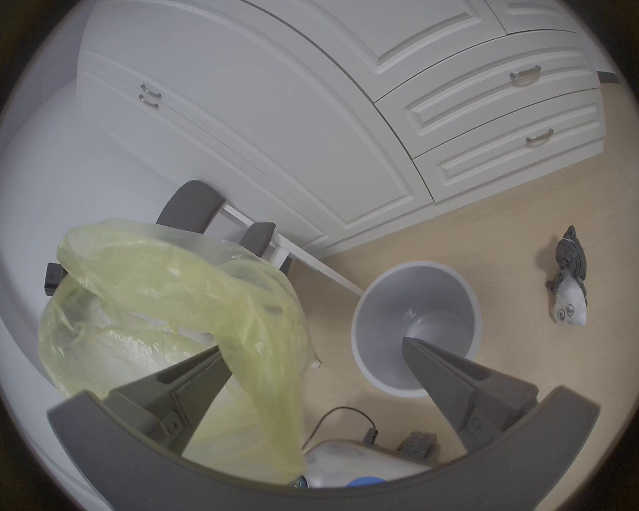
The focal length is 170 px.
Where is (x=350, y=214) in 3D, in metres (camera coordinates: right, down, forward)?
(0.120, -0.162, 0.645)

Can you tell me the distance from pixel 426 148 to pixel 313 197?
39.6 cm

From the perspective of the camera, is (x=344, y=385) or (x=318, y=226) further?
(x=318, y=226)

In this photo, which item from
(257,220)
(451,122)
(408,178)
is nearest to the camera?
(451,122)

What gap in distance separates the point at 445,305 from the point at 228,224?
3.465 ft

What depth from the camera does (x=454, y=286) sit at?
9.62 inches

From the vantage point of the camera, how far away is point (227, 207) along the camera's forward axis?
68.0 cm

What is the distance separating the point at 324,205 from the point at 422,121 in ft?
1.369

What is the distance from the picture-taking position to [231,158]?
51.0 centimetres

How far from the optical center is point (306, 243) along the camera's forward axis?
2.850ft

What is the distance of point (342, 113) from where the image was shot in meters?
0.347

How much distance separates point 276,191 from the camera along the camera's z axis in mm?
613

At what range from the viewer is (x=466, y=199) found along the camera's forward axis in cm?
45.6

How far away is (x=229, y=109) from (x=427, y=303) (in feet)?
2.470

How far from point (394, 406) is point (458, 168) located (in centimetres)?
68.7

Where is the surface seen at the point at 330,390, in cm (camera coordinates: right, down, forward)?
(4.1, 47.7, 51.6)

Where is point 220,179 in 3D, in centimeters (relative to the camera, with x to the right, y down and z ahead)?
(-39.6, -30.8, 59.9)

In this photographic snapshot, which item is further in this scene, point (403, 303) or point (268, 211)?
point (268, 211)

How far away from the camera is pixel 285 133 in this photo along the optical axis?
41.6cm

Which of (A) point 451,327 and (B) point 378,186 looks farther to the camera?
(B) point 378,186

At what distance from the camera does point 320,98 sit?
12.74 inches

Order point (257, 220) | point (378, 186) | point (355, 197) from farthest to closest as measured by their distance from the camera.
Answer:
point (257, 220) → point (355, 197) → point (378, 186)

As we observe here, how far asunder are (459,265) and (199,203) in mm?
961
